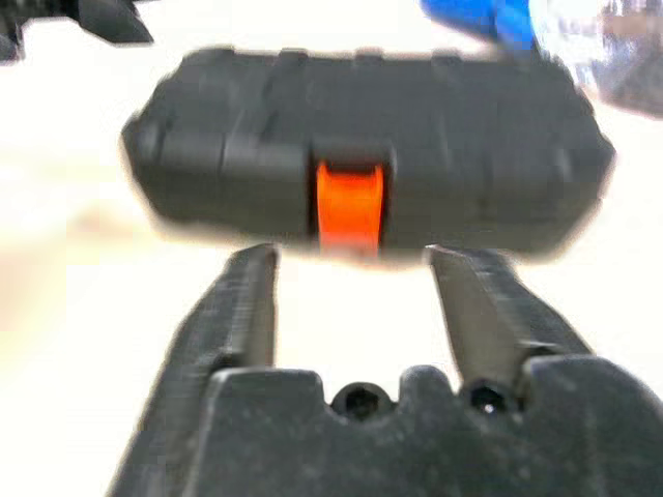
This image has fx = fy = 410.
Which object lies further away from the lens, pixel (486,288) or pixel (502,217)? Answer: Pixel (502,217).
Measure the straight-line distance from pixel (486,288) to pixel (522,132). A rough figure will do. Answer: 14 centimetres.
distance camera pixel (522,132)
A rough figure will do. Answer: 19 centimetres.
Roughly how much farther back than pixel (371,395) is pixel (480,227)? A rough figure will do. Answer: 12 centimetres.
